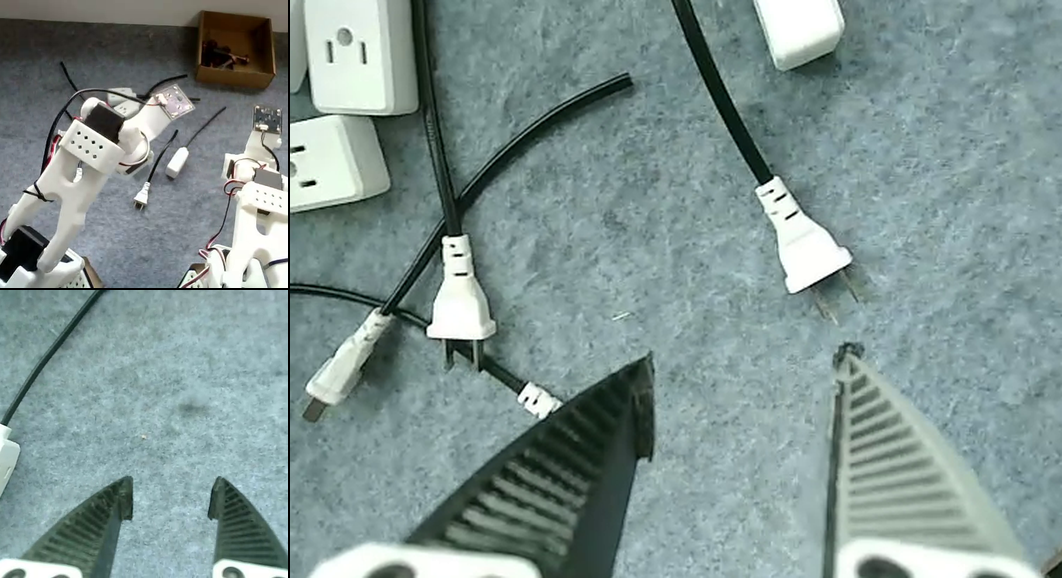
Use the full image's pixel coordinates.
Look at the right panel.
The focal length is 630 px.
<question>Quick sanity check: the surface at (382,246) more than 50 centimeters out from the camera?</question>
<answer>no</answer>
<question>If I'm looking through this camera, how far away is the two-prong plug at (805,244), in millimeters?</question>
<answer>216 millimeters</answer>
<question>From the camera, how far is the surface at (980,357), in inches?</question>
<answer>9.0 inches</answer>
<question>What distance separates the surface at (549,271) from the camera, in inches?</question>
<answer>9.5 inches</answer>
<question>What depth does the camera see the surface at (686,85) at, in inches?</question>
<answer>8.5 inches</answer>
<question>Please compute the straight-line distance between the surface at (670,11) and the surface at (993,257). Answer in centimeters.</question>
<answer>13.8 centimeters</answer>
